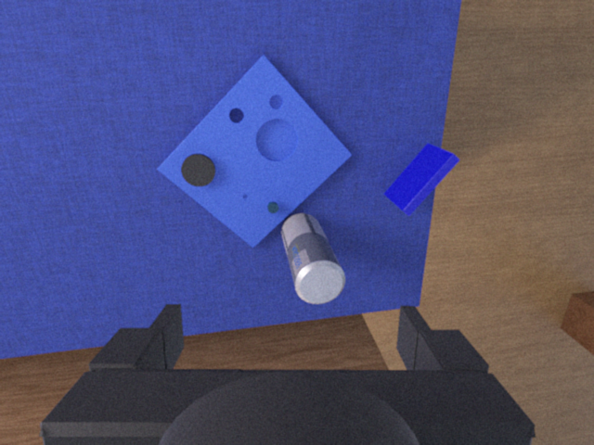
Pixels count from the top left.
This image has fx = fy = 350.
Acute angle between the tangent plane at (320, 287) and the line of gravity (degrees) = 90°
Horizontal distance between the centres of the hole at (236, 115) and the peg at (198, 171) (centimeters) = 7.8 centimetres
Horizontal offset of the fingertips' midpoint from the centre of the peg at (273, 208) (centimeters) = 5.4 centimetres
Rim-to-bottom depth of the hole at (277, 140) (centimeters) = 0.7 centimetres
